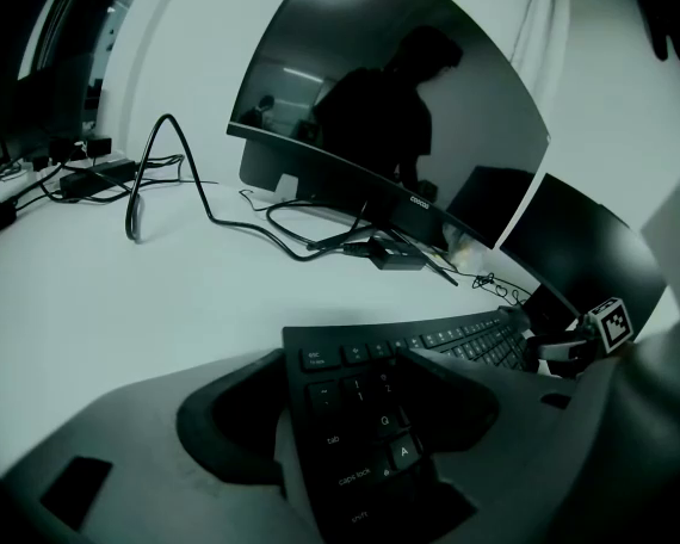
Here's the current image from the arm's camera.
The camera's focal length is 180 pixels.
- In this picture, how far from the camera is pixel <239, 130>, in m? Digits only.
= 0.169
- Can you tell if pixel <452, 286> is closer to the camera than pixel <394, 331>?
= No.
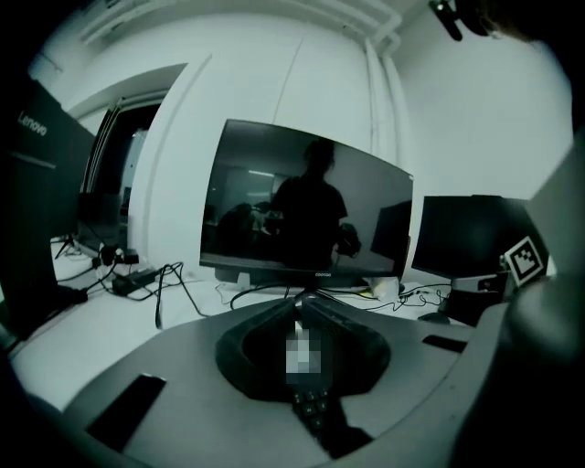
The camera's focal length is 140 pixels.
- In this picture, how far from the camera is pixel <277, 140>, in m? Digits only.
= 0.296
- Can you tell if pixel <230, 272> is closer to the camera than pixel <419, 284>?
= Yes.
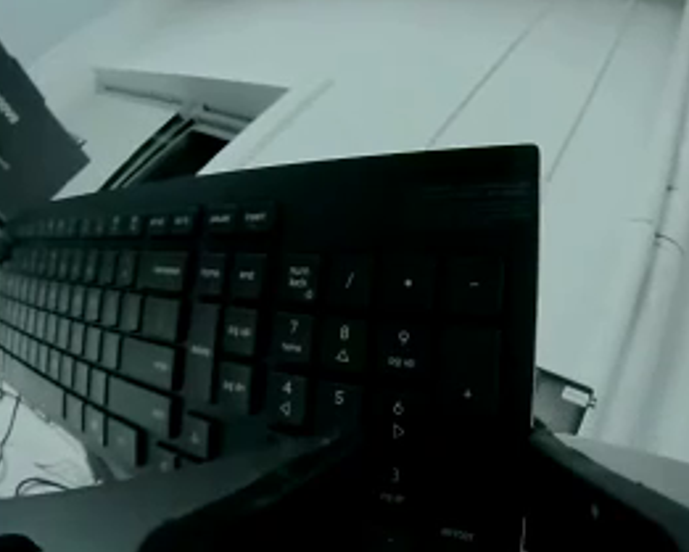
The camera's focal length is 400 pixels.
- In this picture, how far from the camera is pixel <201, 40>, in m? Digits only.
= 1.960
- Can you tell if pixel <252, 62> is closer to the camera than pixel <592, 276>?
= No.
